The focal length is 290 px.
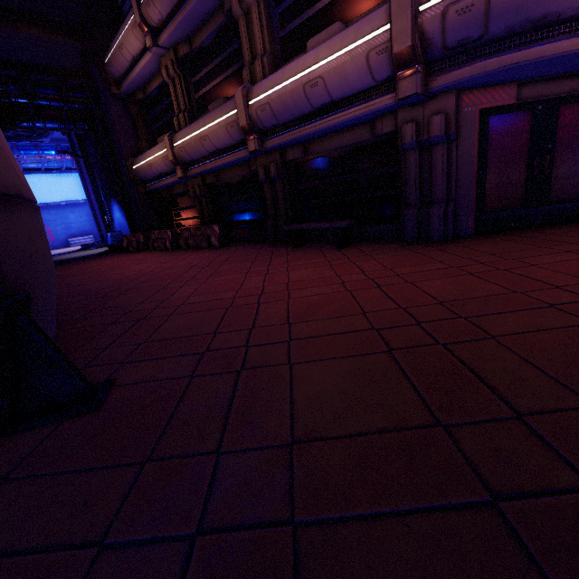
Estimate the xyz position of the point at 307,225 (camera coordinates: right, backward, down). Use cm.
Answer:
(49, -799, -176)

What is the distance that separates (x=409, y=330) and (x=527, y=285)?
1.87m

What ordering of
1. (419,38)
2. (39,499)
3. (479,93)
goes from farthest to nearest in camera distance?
(479,93)
(419,38)
(39,499)

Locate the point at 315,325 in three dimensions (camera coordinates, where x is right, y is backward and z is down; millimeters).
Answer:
(290, -3252, 401)

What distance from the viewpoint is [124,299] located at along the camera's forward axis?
558 cm

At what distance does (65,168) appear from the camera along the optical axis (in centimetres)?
2959

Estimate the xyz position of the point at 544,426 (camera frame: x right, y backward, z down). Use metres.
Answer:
(1.39, -1.58, 0.75)

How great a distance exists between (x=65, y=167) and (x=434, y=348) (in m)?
38.5

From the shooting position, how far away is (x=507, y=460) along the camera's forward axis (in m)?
1.43

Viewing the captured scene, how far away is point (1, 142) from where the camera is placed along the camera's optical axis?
108 inches

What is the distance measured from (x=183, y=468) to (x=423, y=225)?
268 inches

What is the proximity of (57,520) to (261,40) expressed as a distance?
10867 mm

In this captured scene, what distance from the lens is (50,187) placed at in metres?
28.2

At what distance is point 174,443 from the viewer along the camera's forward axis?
1848 mm

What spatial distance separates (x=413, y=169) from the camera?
6.57 m

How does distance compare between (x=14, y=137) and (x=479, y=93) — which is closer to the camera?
(x=479, y=93)

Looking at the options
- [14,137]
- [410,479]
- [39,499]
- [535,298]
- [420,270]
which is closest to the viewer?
[410,479]

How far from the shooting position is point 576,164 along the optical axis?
6.25 metres

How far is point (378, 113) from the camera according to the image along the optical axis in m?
6.57

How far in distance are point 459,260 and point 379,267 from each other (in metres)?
1.30

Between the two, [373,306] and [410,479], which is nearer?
[410,479]

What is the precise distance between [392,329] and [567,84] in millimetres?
6981
